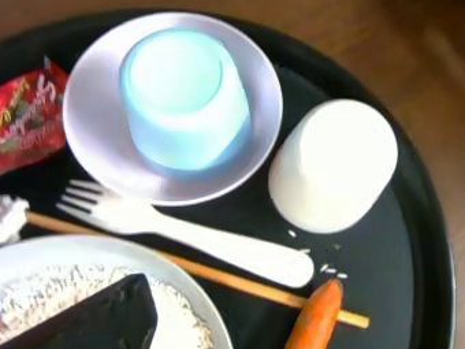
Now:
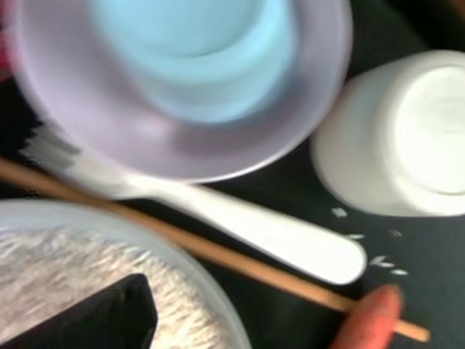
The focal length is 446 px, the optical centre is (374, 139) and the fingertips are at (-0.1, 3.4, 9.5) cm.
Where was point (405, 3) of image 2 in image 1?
[325, 83]
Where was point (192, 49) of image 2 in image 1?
[183, 109]
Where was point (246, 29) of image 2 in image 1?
[215, 96]
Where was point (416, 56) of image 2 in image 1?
[321, 104]
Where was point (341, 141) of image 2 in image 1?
[283, 172]
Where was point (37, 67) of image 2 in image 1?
[77, 138]
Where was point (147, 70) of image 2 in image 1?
[157, 122]
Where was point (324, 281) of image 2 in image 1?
[284, 286]
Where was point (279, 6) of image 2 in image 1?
[234, 83]
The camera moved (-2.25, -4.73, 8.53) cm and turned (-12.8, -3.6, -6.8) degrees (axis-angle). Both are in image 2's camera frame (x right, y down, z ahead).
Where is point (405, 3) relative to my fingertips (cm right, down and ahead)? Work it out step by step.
Same point in image 1: (325, 83)
Lens distortion: small
Without the rotation = (325, 83) rotated by (12.8, 3.6, 6.8) degrees = (365, -26)
Shift in x = 365 - 405 = -40 px
Pixels from centre = 365 - 374 = -9 px
Depth = (focal length * move right - pixels from centre * move ahead) / shift = (446 * (-2.25) - (-9) * 8.53) / (-40) = (-1003.5 - (-76.77)) / (-40) = -926.73 / (-40) = 23.2 cm
Right of the camera = (x - centre x) * depth / focal length = (405 - 374) * 23.2 / 446 = 1.6 cm
Down from the camera = (y - centre y) * depth / focal length = (3 - 139) * 23.2 / 446 = -7.1 cm
From the fingertips = (right, down, depth) - fingertips = (1.6, -7.1, 23.2) - (-0.1, 3.4, 9.5) = (1.7, -10.5, 13.7) cm
Between the fingers? no
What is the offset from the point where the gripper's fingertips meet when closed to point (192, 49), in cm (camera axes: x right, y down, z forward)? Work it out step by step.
Same point in image 1: (183, 109)
Lens distortion: small
Without the rotation = (183, 109) rotated by (12.8, 3.6, 6.8) degrees = (218, -14)
Shift in y = -14 - 49 = -63 px
Pixels from centre = -14 - 139 = -153 px
Depth = (focal length * move down - pixels from centre * move ahead) / shift = (446 * (-4.73) - (-153) * 8.53) / (-63) = (-2109.58 - (-1305.09)) / (-63) = -804.49 / (-63) = 12.8 cm
Right of the camera = (x - centre x) * depth / focal length = (192 - 374) * 12.8 / 446 = -5.2 cm
Down from the camera = (y - centre y) * depth / focal length = (49 - 139) * 12.8 / 446 = -2.6 cm
From the fingertips = (right, down, depth) - fingertips = (-5.2, -2.6, 12.8) - (-0.1, 3.4, 9.5) = (-5.1, -6.0, 3.3) cm
Between the fingers? no
